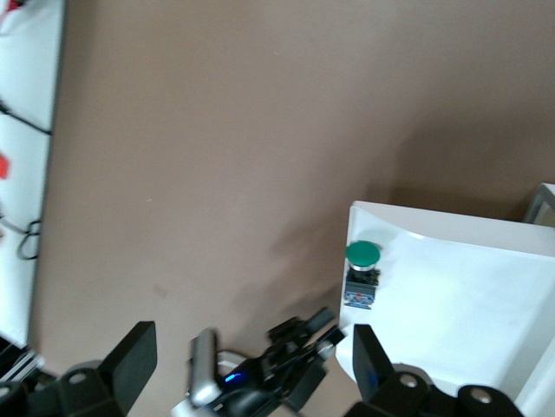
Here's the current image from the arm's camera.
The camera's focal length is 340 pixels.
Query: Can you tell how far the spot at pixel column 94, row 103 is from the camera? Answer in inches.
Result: 19.5 in
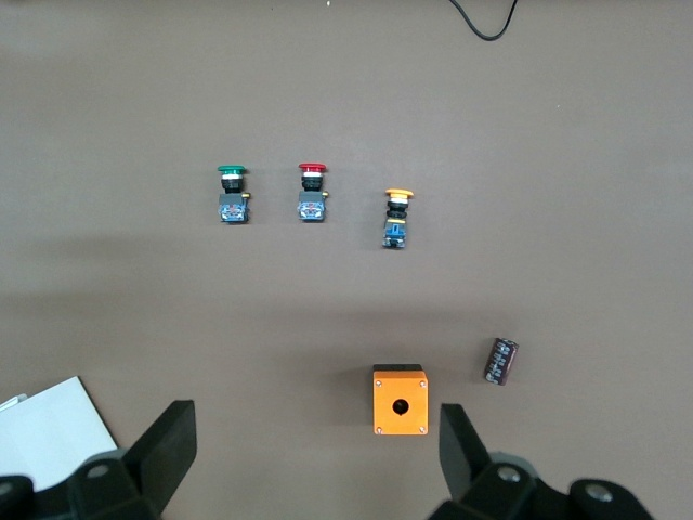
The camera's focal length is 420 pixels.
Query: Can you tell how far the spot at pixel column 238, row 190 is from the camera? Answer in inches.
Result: 23.3 in
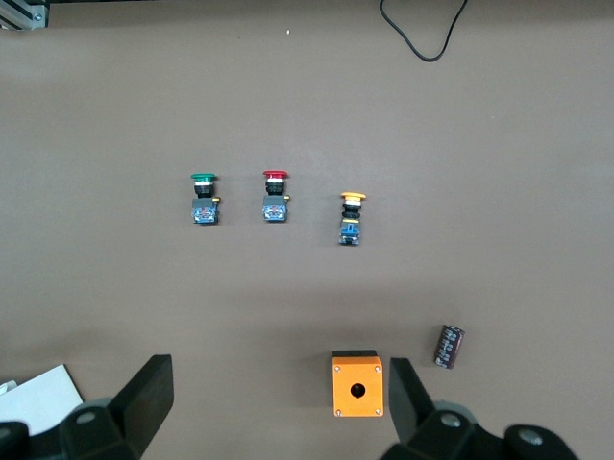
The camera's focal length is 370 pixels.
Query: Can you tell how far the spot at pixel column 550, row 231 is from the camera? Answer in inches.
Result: 22.8 in
